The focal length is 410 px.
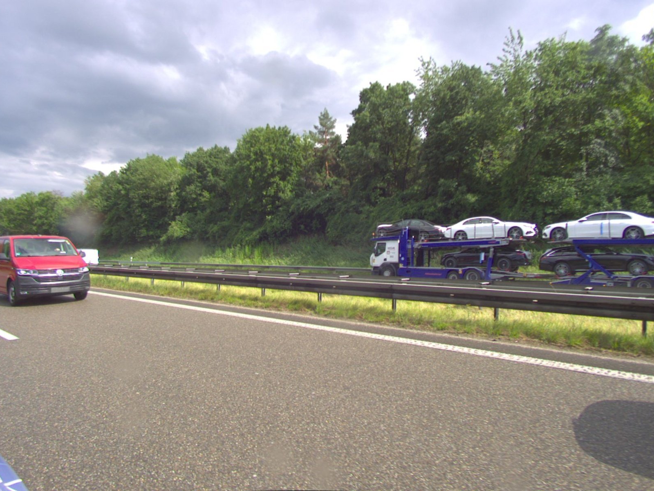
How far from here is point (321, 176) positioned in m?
56.0

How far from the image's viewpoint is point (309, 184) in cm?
5604

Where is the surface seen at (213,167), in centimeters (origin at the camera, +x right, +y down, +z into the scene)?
(-1796, -1201, 6322)

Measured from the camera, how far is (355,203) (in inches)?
1768

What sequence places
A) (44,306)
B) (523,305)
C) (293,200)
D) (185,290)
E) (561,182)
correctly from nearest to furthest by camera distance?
1. (523,305)
2. (44,306)
3. (185,290)
4. (561,182)
5. (293,200)

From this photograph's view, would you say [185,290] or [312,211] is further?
[312,211]

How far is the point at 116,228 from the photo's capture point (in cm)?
7043

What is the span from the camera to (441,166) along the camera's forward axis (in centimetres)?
4125

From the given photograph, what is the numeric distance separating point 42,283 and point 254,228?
41335 millimetres

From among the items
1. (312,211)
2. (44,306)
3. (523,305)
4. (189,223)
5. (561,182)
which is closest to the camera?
(523,305)

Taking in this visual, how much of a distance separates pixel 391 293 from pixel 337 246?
34.3m

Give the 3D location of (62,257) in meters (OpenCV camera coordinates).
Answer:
(-8.45, 0.37, 12.55)

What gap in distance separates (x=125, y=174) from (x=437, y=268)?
211 ft

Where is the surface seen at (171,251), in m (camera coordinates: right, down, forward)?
(-23.39, 0.91, 59.98)

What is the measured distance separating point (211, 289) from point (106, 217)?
2907 inches

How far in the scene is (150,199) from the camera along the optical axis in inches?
2547

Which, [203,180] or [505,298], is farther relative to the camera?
[203,180]

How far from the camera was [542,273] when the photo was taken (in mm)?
21915

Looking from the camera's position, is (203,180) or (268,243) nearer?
(268,243)

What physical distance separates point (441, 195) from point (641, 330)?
2993cm

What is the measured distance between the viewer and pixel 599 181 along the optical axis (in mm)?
30710

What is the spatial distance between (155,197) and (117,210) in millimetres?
15346

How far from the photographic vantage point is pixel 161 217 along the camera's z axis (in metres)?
68.1
